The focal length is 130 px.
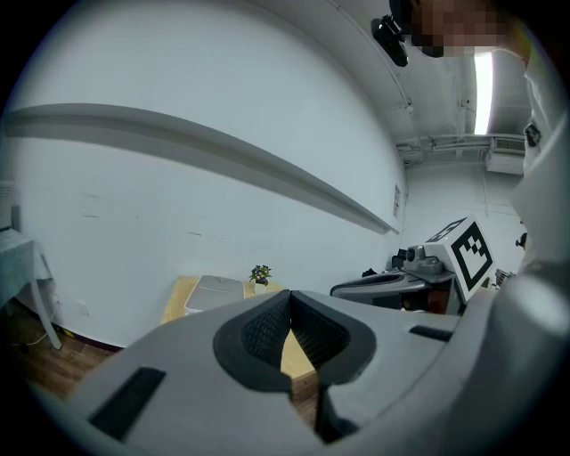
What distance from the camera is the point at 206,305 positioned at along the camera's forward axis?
1.173 feet

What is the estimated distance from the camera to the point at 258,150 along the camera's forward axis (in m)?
0.603

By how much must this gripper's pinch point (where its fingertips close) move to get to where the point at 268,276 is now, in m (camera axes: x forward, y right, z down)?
(0.558, -0.101, 0.207)

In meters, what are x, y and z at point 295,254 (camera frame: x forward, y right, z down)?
(0.966, 0.064, 0.204)

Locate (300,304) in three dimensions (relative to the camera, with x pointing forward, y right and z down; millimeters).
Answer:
(87, 10, 55)

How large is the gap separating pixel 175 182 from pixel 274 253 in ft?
2.275

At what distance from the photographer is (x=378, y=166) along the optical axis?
1343 millimetres

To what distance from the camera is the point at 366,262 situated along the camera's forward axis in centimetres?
169.8

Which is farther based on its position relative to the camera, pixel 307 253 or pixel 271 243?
pixel 307 253

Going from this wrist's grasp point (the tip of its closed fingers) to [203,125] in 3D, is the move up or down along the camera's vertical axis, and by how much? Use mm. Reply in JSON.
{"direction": "up", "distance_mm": 477}

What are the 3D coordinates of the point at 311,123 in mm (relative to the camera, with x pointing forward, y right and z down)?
(734, 159, -665)

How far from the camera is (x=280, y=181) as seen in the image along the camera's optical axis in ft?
2.728

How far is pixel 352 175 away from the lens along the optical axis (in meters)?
1.022

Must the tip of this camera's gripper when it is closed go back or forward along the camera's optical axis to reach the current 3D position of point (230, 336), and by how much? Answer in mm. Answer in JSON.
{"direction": "back", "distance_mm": 62}

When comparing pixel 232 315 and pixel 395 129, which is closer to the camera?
pixel 232 315

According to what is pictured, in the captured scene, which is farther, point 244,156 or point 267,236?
point 267,236

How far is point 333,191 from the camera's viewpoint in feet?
3.149

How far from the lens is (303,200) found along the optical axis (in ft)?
3.104

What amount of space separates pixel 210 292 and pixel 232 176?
564mm

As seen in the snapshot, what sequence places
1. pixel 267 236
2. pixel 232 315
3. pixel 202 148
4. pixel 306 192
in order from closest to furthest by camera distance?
pixel 232 315, pixel 202 148, pixel 267 236, pixel 306 192

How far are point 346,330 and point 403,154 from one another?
336.5 centimetres

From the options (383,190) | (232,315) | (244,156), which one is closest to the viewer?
(232,315)

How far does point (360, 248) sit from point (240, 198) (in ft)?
4.832

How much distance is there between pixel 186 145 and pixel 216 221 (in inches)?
16.50

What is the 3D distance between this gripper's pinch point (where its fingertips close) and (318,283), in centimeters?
118.4

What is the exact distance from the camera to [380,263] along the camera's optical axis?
82.38 inches

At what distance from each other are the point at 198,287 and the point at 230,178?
0.540 meters
